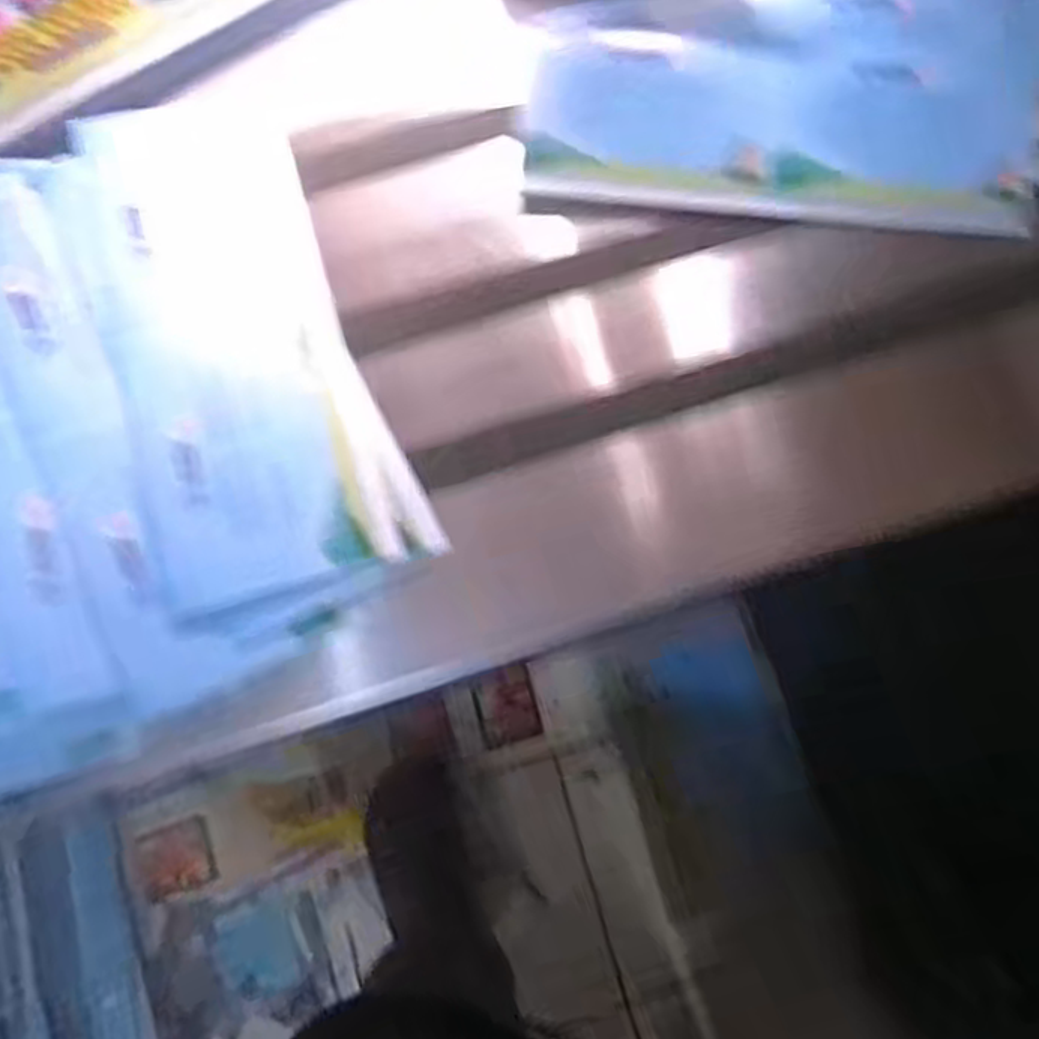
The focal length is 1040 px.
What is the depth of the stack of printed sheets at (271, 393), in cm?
58.6
